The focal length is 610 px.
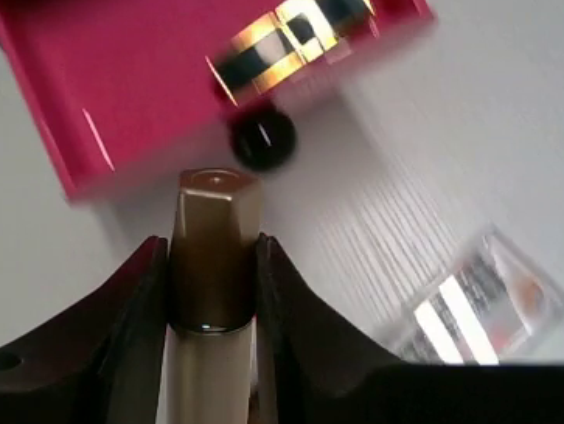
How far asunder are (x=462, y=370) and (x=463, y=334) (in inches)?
13.85

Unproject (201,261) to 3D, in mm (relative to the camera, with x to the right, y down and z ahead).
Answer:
(-18, 11, 132)

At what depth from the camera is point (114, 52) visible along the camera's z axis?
28.4 cm

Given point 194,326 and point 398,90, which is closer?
point 194,326

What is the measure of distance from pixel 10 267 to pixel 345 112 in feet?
0.828

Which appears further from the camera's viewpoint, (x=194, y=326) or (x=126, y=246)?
(x=126, y=246)

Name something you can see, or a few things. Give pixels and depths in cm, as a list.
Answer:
- open pink drawer (131, 73): 28.3 cm
- rose-beige lipstick tube (208, 345): 13.8 cm
- gold-and-black lipstick (294, 34): 26.2 cm

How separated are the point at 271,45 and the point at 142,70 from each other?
0.065 metres

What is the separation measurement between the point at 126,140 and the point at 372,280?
0.587ft

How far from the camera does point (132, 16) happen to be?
0.935ft

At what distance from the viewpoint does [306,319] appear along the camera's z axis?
0.095 m

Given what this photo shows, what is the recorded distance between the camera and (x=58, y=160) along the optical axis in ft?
0.839

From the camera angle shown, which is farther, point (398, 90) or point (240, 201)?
point (398, 90)

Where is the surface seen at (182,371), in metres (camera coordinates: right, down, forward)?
(-0.023, 0.037, 0.142)

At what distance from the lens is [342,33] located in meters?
0.260

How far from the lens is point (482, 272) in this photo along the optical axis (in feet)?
1.224

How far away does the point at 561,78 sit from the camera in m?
0.391

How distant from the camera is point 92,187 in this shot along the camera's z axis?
26.6cm
